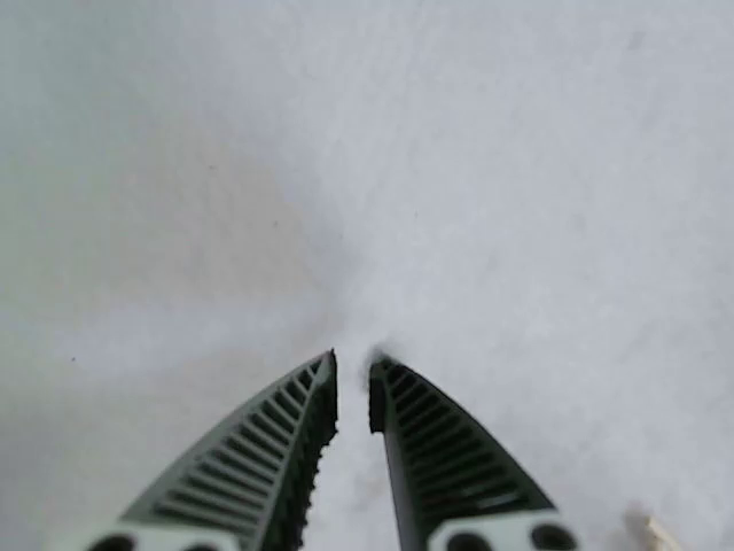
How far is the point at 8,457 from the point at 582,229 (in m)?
0.172

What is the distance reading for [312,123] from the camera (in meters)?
0.138

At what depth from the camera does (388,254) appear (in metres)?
0.142

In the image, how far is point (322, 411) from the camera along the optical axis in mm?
114

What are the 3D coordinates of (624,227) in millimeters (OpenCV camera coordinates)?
(70, -14, 143)

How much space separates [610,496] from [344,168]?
0.121 m

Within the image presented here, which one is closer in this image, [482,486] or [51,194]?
[482,486]

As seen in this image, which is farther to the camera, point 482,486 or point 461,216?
point 461,216

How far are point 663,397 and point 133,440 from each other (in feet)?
0.492

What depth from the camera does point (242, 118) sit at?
0.138 metres

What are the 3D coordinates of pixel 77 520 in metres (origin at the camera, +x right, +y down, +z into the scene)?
(-0.082, 0.069, 0.147)

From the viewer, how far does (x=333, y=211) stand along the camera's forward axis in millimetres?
140

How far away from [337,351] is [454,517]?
0.070 m

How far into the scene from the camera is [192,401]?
144mm

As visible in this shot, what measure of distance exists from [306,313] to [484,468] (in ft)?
0.228

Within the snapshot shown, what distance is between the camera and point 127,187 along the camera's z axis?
0.454 ft

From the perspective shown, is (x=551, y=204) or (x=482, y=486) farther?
(x=551, y=204)

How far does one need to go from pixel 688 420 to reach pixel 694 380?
12 mm

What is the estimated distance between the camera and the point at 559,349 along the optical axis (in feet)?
0.479

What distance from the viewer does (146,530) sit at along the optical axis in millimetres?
73

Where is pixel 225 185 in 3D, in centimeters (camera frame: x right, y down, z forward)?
(-3.8, -2.5, 13.9)
